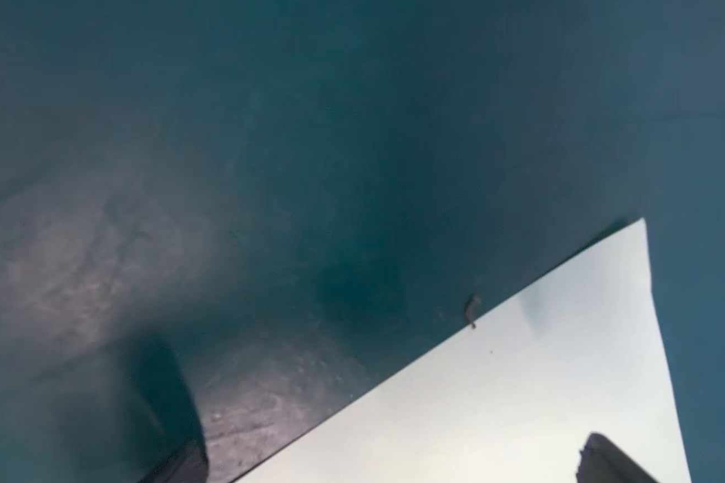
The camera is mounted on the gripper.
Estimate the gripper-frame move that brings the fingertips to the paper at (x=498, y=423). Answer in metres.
Right by 0.036 m; down by 0.021 m; forward by 0.021 m.
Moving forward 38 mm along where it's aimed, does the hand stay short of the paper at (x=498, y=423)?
No.
